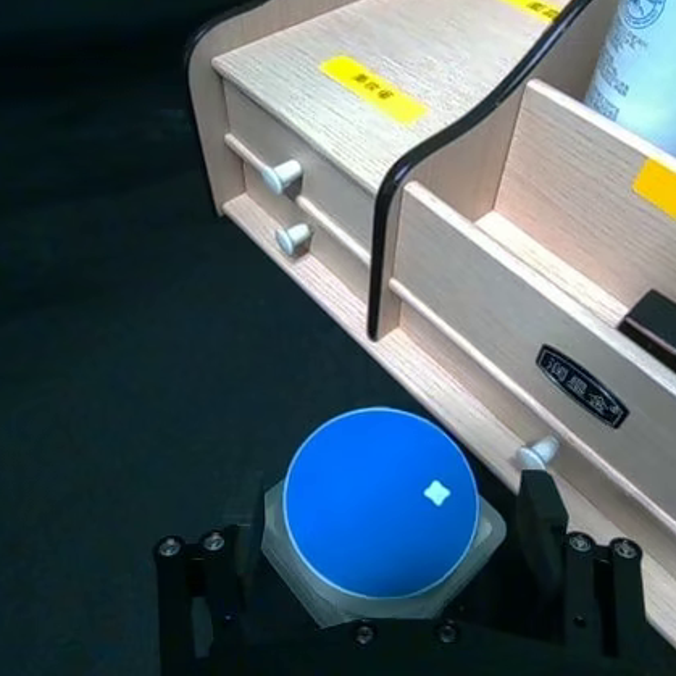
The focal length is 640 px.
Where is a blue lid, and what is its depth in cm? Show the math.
Pixel: (383, 502)
Endpoints: (284, 503), (478, 503)
Span in pixels = 478 - 284 = 194 px
Actual span: about 5.2 cm
Depth = focal length * actual span / span in pixels = 640 * 5.2 / 194 = 17.2 cm
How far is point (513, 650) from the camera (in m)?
0.099
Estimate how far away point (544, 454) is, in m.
0.215
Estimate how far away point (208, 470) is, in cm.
23.3
